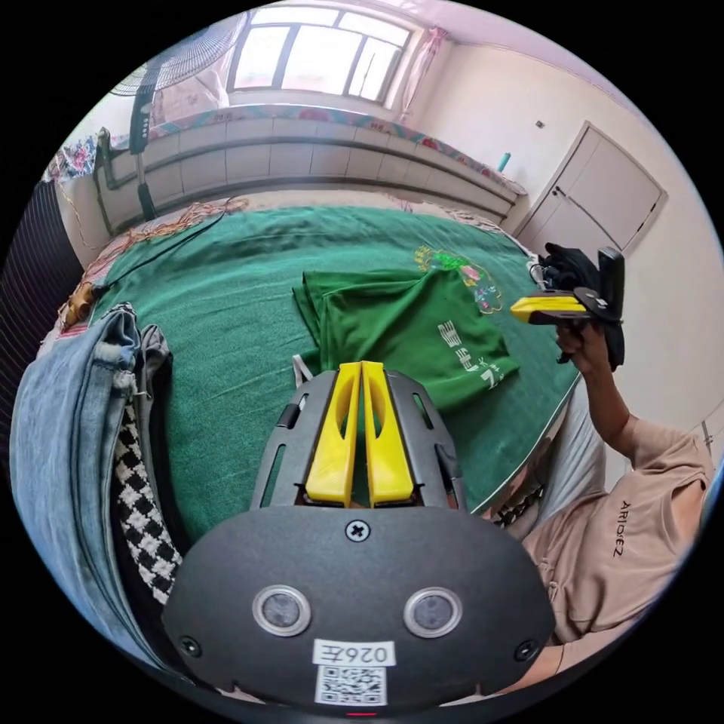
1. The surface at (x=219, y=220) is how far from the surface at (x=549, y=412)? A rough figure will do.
93cm
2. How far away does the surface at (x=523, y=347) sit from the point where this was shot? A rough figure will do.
45cm
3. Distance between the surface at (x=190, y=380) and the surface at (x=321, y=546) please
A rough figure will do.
30cm
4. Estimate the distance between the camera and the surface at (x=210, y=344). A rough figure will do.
26cm
